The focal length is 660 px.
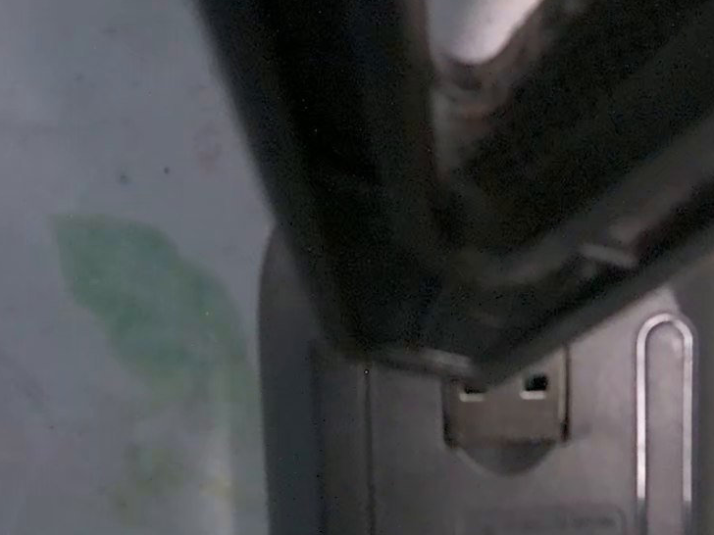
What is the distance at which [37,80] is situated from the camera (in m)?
0.103

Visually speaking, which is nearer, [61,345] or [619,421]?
[619,421]

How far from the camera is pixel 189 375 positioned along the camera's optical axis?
10.1 cm

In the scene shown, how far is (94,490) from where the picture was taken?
10.6 cm

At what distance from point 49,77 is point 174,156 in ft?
0.063

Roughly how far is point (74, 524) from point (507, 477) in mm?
70

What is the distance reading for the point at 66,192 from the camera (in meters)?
0.103

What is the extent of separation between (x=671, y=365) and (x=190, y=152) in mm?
69

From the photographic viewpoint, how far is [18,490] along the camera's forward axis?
0.359ft

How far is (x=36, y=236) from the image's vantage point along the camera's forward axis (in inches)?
4.13

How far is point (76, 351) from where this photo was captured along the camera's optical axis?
105 mm

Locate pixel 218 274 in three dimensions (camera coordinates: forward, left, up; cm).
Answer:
(9.9, 1.8, -0.1)

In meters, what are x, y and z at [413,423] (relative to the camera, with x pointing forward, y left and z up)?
(0.069, -0.006, -0.015)

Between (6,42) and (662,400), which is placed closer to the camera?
(662,400)

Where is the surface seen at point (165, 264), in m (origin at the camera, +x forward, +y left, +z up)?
(0.101, 0.025, 0.000)

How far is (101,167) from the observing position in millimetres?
102

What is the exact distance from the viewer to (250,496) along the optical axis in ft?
0.329

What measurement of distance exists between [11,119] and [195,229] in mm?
29

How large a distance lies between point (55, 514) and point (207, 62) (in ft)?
0.213
